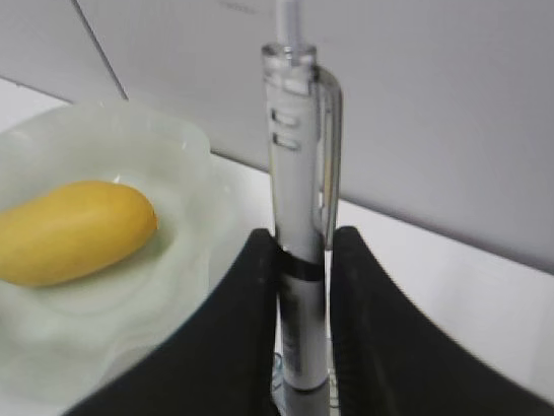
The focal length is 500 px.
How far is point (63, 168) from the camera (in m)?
0.389
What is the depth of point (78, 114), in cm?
38.4
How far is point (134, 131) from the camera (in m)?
0.385
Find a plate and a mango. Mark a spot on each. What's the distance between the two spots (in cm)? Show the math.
Plate: pixel (57, 340), depth ~ 32.6 cm
Mango: pixel (86, 225), depth ~ 32.2 cm
Offset in the image plane ~ 7.8 cm
Depth offset = 32.6 - 32.2 = 0.4 cm
Straight-line distance = sqrt(offset in the image plane**2 + depth offset**2) = sqrt(7.8**2 + 0.4**2) = 7.8 cm
